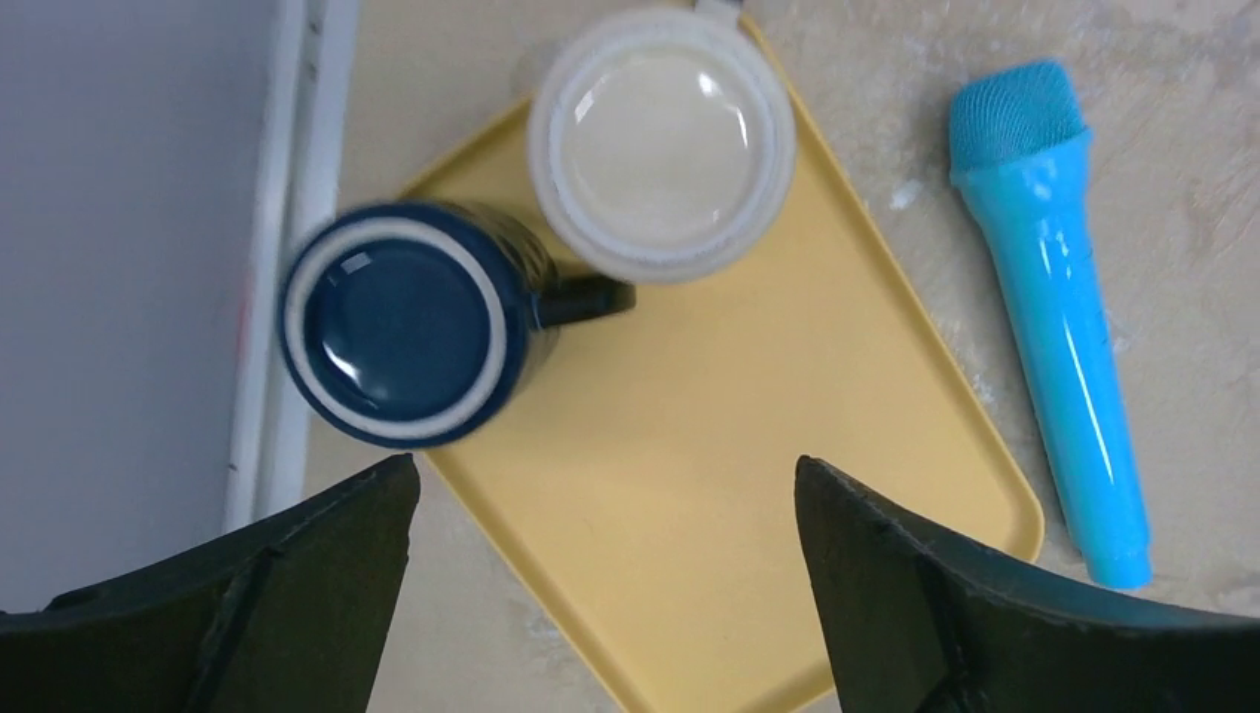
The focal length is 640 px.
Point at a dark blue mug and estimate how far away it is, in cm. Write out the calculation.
Location: (427, 297)
Opposite edges: (363, 208), (510, 394)
Size in pixels = √((510 - 363)² + (394 - 208)²) = 237 px
Physical size ≈ 7.4 cm
Depth = focal length · physical size / size in pixels = 640 · 7.4 / 237 = 20.0 cm
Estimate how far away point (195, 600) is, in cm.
7.2
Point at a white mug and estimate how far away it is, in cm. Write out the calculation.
Location: (663, 122)
Opposite edges: (529, 165), (793, 125)
Size in pixels = √((793 - 529)² + (165 - 125)²) = 267 px
Physical size ≈ 8.1 cm
Depth = focal length · physical size / size in pixels = 640 · 8.1 / 267 = 19.4 cm
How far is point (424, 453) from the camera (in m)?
0.294
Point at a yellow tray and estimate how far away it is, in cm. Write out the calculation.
Location: (771, 363)
Opposite edges: (520, 577), (926, 315)
Size in pixels = √((926 - 520)² + (577 - 315)²) = 483 px
Physical size ≈ 22.5 cm
Depth = focal length · physical size / size in pixels = 640 · 22.5 / 483 = 29.8 cm
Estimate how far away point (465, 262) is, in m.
0.199
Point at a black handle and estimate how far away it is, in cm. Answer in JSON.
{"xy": [589, 297], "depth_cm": 23.1}
